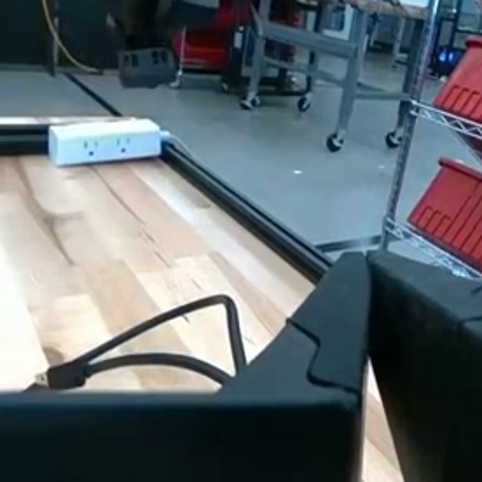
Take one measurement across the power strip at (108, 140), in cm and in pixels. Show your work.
True size ≈ 14.7 cm
Edge pixels: (50, 146), (167, 135)
Size in the image = sqrt((167 - 50)^2 + (146 - 135)^2) = 118 px
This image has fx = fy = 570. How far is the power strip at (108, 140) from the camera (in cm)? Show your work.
Distance from the camera = focal length * true size / size in the image = 570 * 14.7 / 118 = 71.0 cm
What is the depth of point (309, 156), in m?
3.486
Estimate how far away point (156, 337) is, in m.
0.397
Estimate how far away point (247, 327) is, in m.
0.426
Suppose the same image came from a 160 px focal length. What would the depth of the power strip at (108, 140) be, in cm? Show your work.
Distance from the camera = focal length * true size / size in the image = 160 * 14.7 / 118 = 19.9 cm
